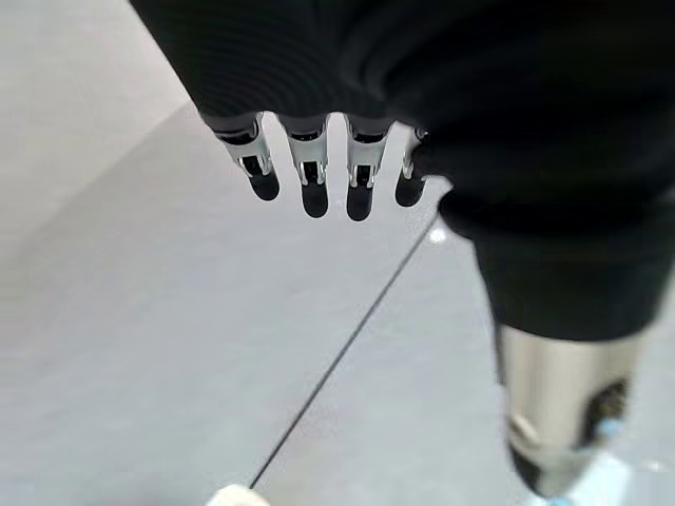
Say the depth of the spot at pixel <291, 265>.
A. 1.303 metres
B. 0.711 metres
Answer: B
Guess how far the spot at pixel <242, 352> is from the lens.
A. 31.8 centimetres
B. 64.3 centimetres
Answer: B
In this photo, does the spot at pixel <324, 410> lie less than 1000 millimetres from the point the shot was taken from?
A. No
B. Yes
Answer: B
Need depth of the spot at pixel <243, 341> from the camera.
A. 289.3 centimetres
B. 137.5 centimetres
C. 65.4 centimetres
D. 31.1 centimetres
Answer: C
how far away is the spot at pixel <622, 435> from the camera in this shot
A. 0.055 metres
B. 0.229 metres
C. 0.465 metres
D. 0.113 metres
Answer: C
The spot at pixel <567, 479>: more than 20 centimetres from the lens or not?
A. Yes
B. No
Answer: B
